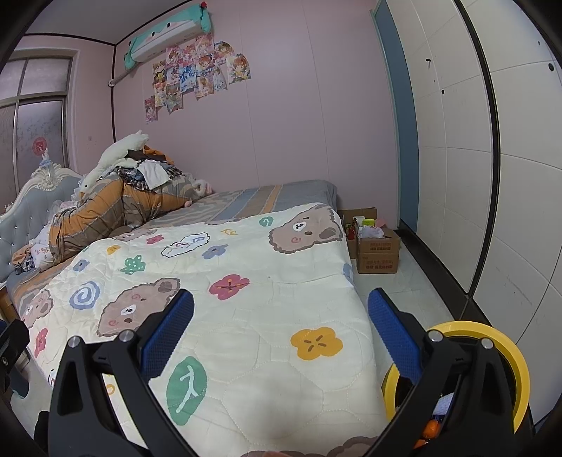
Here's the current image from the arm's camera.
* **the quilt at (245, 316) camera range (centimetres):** 32
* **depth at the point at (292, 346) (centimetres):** 25
